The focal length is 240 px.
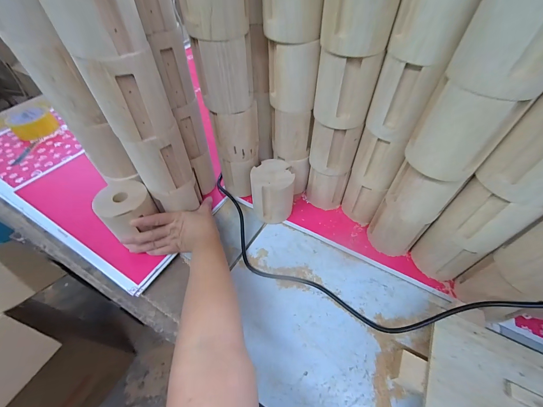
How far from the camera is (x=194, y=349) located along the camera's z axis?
24.3cm

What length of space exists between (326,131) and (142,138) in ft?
0.861

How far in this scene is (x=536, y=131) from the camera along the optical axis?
21.8cm

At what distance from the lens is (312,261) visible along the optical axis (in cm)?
43.3

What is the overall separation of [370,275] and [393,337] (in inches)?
3.76

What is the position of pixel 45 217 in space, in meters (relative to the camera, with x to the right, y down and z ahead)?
(-0.461, 0.029, 0.508)

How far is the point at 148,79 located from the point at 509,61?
34.9 centimetres

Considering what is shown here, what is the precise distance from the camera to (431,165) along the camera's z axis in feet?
0.915

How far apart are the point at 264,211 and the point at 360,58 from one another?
284 mm

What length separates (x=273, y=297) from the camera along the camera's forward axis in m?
0.393

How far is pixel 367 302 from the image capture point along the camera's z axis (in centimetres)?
38.6

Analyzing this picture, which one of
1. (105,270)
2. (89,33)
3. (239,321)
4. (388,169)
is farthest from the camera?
(105,270)

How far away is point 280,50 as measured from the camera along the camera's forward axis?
31.8cm

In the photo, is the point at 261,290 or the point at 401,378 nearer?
the point at 401,378

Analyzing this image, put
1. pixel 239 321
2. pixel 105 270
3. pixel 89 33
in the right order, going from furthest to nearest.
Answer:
pixel 105 270 > pixel 239 321 > pixel 89 33

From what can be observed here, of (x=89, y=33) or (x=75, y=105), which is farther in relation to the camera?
(x=75, y=105)

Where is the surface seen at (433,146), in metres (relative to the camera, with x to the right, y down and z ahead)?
(0.181, -0.064, 0.266)

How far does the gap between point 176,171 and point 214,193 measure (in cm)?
14.7

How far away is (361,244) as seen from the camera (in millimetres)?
452

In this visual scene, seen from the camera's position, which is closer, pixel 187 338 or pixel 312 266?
pixel 187 338

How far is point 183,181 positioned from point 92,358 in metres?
0.848

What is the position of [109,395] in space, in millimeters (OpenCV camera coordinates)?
(-573, 681, 879)

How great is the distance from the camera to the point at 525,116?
8.81 inches
